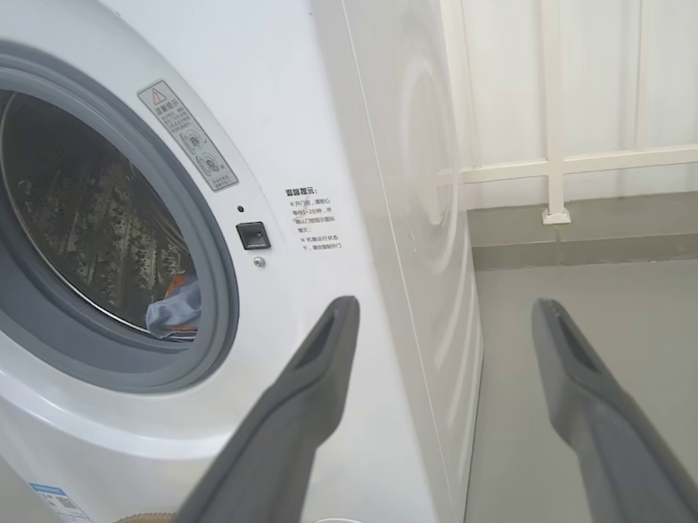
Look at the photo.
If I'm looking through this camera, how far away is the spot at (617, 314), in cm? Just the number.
77.8

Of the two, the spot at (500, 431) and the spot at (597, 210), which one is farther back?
spot at (597, 210)

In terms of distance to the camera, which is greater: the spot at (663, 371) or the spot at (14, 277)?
spot at (663, 371)

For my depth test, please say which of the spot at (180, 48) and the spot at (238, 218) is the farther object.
spot at (238, 218)

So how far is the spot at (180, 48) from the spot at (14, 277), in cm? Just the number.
36.9

